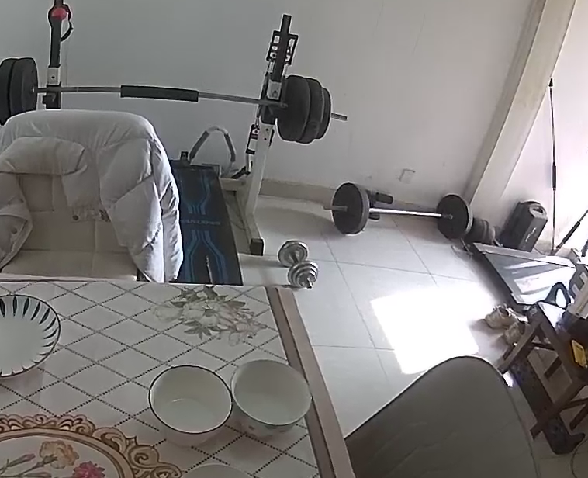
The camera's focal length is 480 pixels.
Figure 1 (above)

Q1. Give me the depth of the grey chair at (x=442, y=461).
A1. Around 73 cm.

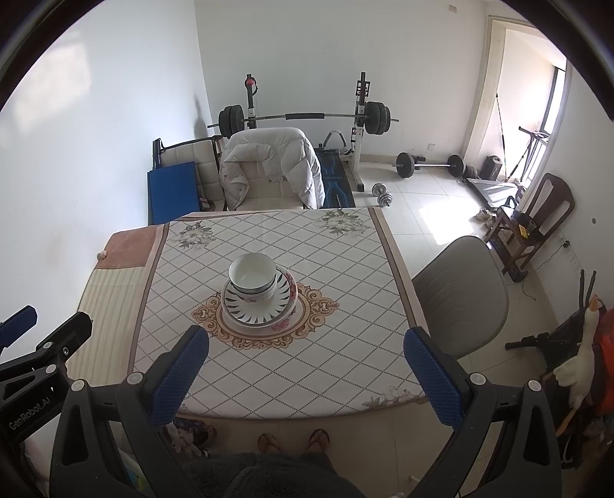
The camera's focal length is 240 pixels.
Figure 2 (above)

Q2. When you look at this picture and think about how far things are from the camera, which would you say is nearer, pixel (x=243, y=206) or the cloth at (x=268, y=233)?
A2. It's the cloth at (x=268, y=233).

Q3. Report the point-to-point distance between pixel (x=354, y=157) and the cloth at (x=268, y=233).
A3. Roughly 180 cm in a straight line.

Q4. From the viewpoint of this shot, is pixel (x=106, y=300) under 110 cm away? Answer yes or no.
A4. Yes.

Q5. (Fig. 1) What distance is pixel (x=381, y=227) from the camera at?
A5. Around 293 cm.

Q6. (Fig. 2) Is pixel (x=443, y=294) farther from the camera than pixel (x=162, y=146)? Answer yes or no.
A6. No.

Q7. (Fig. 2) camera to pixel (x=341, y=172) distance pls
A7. That's 203 cm.

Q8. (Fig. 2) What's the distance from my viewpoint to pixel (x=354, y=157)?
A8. Roughly 220 cm from the viewpoint.

